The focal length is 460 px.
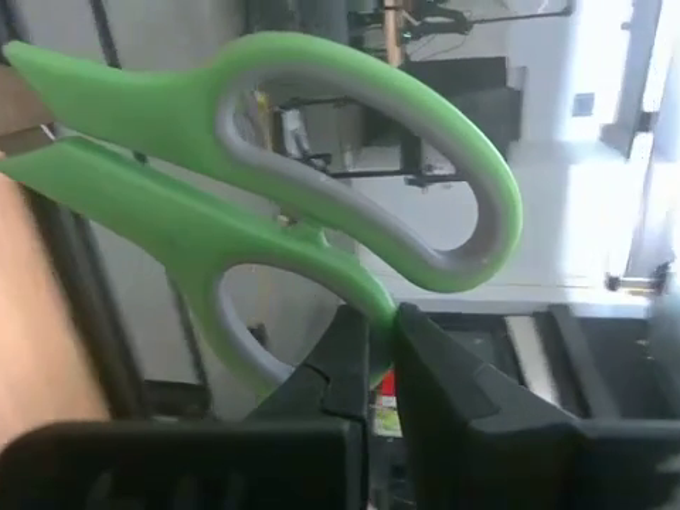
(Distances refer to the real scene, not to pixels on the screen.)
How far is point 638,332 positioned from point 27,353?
14.672 ft

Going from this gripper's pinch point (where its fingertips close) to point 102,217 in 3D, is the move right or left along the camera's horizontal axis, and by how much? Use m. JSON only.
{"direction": "left", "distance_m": 0.057}

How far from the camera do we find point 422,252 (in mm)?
96

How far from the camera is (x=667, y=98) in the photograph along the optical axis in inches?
123.24

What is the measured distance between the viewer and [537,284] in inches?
157.58

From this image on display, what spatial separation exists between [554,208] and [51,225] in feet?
12.87

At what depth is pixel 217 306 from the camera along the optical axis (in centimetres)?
10.2

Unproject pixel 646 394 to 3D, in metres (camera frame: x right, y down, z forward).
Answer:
(2.218, 1.010, 3.373)

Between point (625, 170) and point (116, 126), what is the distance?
401.4cm

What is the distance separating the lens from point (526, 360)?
12.640 ft

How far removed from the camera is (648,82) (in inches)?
122.61

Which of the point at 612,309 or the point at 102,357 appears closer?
the point at 102,357

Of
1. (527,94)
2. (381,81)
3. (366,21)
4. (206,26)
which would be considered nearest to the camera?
(381,81)

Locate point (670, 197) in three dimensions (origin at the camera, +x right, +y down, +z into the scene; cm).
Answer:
(239.9, -41.7, 338.6)

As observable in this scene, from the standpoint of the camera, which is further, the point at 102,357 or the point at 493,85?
the point at 493,85

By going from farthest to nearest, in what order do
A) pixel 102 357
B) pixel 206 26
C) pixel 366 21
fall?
1. pixel 366 21
2. pixel 206 26
3. pixel 102 357

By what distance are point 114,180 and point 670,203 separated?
13.579ft

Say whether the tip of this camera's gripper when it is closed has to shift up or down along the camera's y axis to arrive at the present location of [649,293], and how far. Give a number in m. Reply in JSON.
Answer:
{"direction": "down", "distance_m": 0.295}

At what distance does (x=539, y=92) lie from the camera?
3325mm

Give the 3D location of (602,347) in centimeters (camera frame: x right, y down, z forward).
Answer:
(212.0, 74.9, 376.3)

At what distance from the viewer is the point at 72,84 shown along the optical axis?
0.08 m

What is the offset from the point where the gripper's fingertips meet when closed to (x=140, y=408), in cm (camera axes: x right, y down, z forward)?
(-14.5, 8.8, 20.4)

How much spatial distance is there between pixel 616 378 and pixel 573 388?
33.1 centimetres

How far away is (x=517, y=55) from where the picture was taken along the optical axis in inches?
126.93

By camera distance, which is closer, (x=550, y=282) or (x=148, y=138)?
(x=148, y=138)

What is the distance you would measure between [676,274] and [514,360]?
1347 mm

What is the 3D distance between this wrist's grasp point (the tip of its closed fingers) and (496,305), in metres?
4.34
